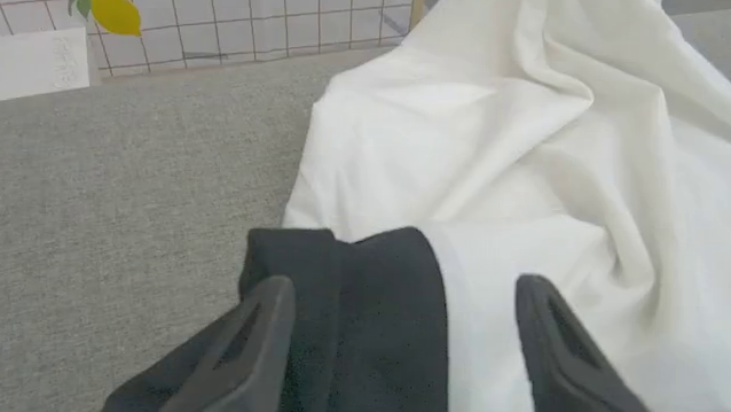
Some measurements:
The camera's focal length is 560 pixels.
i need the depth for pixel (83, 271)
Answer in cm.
Close to 19.9 centimetres.
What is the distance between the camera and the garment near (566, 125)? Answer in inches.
Its depth is about 10.2 inches.
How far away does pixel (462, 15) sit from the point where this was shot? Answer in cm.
Roughly 30.8 centimetres from the viewpoint.
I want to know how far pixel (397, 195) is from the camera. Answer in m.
Depth: 0.220 metres.
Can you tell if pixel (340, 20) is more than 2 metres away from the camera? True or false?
False
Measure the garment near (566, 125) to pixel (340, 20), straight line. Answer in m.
They're about 0.660 metres apart.
